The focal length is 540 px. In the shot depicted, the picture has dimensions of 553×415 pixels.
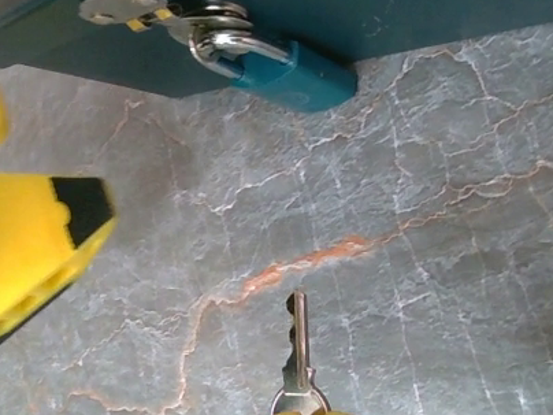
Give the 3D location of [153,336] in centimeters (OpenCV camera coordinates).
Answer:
(-4.9, 5.2, 21.5)

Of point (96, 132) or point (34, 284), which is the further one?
point (96, 132)

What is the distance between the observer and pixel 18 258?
0.163m

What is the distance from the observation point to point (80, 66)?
168 millimetres

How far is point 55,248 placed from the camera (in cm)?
16.4

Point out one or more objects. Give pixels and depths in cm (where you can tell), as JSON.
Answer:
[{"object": "key", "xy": [297, 354]}, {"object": "teal padlock", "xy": [288, 71], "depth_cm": 13.3}]

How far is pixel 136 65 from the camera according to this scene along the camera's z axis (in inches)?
6.50

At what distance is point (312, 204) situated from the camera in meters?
0.159

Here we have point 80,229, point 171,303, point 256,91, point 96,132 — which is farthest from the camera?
point 96,132

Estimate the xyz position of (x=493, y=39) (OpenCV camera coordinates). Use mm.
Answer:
(50, -39, 122)

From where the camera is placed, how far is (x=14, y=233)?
165 mm

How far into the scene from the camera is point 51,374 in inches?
11.01

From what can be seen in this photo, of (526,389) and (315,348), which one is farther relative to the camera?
(315,348)

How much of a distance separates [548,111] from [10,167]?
299 millimetres

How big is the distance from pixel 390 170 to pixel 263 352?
2.87 inches

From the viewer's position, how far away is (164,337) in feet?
0.688

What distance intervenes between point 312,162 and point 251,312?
0.054 meters

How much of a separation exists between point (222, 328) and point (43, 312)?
0.146 m
